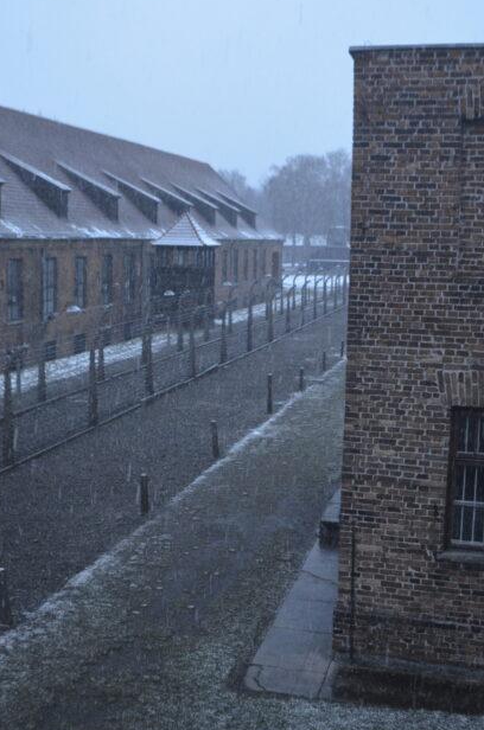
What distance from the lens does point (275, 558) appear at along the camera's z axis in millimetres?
15039

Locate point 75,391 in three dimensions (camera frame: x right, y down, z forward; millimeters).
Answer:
(-5148, 822, 27321)

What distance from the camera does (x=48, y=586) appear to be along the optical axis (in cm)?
1348

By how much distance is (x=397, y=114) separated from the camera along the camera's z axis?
33.4 ft

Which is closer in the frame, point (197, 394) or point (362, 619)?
point (362, 619)

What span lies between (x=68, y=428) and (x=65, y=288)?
11.4 meters

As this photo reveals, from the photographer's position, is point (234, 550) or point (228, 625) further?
point (234, 550)

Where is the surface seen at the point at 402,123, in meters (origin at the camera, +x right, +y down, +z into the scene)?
(1.83, -2.76, 10.19)

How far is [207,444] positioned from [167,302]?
66.9ft

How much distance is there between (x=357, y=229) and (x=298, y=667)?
213 inches

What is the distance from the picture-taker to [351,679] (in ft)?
35.9

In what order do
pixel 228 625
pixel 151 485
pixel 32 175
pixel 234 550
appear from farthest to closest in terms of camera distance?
pixel 32 175 > pixel 151 485 > pixel 234 550 > pixel 228 625

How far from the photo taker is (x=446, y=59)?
394 inches

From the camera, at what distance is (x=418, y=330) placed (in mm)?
10563

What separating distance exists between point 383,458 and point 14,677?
5134 millimetres

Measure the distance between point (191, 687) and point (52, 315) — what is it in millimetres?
23470

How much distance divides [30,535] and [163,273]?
90.6 feet

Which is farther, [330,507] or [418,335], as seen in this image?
[330,507]

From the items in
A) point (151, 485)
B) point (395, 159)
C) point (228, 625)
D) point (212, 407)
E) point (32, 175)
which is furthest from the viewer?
point (32, 175)

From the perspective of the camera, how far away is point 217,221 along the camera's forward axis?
2106 inches

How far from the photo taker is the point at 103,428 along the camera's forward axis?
2390 centimetres

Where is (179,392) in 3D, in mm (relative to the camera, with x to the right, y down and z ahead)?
(-2054, 908, 29284)

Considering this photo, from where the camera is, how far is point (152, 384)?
2822 centimetres
